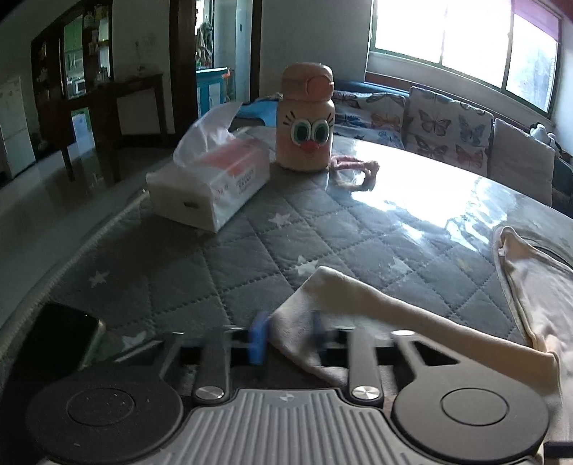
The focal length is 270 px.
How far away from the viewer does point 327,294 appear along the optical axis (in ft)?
0.575

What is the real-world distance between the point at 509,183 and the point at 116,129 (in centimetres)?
360.4

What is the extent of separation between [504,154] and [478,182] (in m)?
1.477

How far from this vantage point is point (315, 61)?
1649 millimetres

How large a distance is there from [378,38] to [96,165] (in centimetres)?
309.1

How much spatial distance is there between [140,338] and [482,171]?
1931 mm

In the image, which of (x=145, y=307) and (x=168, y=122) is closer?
(x=145, y=307)

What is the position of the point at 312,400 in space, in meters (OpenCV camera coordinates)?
(0.006, 0.041, 0.056)

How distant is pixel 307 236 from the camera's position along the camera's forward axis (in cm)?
25.8

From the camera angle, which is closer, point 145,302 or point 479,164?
point 145,302

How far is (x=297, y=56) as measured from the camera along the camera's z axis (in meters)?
1.660

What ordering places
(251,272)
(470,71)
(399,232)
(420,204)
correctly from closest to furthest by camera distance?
(251,272) < (399,232) < (420,204) < (470,71)

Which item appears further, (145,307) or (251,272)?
(251,272)

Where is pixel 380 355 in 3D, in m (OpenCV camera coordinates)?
(0.033, 0.042, 0.082)

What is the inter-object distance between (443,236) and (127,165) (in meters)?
2.616

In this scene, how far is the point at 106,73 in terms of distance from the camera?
1900 millimetres

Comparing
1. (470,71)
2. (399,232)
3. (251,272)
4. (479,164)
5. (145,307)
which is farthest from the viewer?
(470,71)

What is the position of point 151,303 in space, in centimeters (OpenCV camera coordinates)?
(-10.5, 5.4, 18.3)

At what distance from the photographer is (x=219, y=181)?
23.6 cm

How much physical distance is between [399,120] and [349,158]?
1398mm

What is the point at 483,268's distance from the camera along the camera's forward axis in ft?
0.761

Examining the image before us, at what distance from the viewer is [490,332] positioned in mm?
167

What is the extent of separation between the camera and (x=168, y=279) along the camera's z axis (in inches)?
8.06
